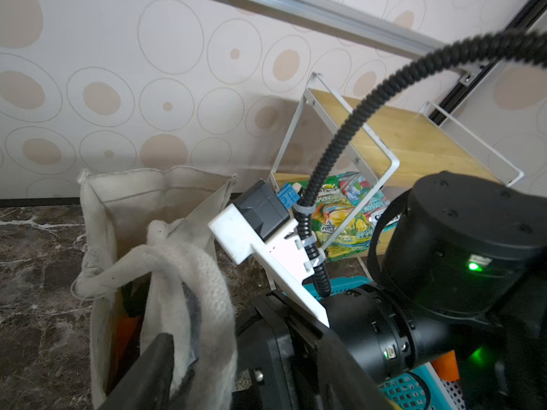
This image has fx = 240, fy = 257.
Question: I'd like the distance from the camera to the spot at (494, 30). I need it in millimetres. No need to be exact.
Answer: 645

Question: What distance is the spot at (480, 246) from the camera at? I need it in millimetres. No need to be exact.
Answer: 121

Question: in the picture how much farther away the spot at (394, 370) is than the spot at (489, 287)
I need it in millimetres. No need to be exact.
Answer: 28

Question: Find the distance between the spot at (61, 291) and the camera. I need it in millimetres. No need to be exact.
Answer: 365

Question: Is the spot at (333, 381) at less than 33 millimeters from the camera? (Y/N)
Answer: N.

